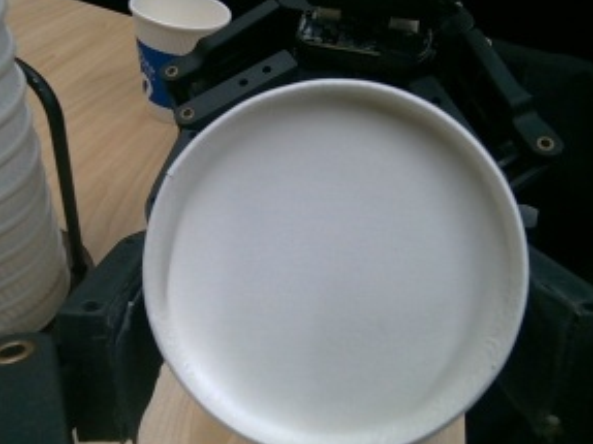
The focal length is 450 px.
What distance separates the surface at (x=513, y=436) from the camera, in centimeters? Roughly 33.2 cm.
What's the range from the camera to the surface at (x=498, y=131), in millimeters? Roughly 151 mm.
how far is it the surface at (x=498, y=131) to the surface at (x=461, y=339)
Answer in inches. Roughly 3.9 in.
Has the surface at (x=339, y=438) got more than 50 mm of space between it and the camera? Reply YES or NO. YES.
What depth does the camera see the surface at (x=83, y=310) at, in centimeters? Roughly 6.8 cm.
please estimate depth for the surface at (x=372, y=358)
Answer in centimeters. Roughly 7.5 cm.
